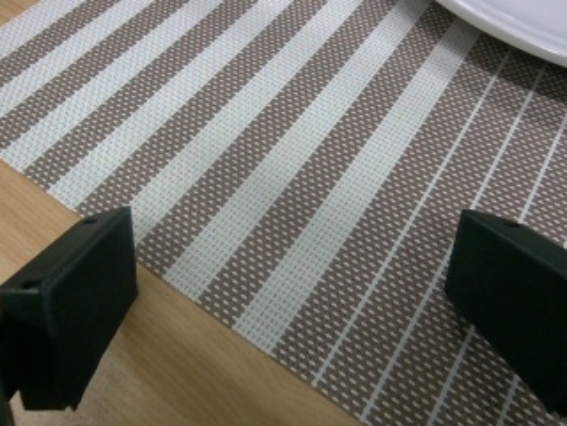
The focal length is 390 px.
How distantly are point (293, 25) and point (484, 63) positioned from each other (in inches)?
2.79

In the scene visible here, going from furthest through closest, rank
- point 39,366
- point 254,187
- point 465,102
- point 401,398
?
point 465,102 → point 254,187 → point 401,398 → point 39,366

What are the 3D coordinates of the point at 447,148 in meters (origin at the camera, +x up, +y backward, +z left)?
(0.020, -0.126, -0.051)

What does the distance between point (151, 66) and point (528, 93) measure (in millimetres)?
132

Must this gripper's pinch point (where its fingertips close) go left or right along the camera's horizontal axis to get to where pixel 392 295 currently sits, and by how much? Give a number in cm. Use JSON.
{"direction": "right", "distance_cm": 2.8}

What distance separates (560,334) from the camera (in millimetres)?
65

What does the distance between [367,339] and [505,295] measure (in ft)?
0.112

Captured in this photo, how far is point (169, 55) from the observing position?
13.7 centimetres

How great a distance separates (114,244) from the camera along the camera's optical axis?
7.6cm

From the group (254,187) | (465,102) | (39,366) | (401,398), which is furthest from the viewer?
(465,102)

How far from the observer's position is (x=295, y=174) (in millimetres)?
117

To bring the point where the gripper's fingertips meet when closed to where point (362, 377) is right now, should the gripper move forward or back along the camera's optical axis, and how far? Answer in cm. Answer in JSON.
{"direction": "back", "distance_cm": 2.0}

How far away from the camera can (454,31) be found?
0.151 meters

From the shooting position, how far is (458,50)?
146mm

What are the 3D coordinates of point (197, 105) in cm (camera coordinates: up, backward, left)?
(3.6, -12.7, 2.9)

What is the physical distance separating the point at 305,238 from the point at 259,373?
37mm

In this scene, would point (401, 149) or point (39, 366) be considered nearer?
point (39, 366)

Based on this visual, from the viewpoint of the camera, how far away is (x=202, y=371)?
0.298ft

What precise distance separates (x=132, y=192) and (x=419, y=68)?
0.108 m

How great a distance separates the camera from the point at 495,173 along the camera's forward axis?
0.123m

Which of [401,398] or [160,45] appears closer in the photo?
[401,398]

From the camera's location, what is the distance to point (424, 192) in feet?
0.386

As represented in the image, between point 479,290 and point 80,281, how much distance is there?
0.254 feet

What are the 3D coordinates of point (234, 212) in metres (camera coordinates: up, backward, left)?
(0.000, -0.110, 0.014)

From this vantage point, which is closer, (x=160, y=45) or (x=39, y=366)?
(x=39, y=366)

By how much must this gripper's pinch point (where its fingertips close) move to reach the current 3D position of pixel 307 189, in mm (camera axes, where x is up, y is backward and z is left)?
(14, -3, -7)

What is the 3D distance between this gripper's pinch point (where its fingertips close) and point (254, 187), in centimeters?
1.7
